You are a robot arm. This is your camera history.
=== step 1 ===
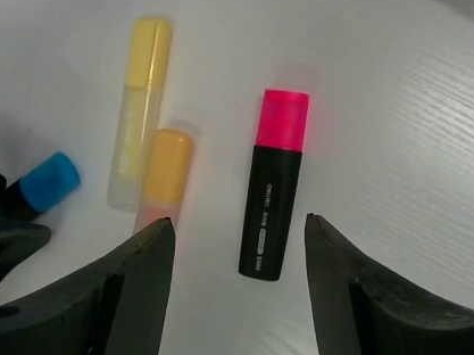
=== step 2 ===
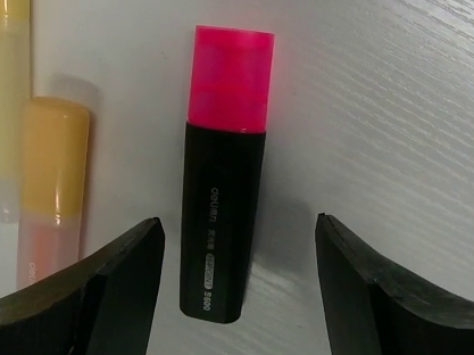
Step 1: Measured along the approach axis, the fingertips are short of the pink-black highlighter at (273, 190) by 2.6 inches.
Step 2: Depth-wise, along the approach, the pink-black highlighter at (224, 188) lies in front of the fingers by 0.4 inches.
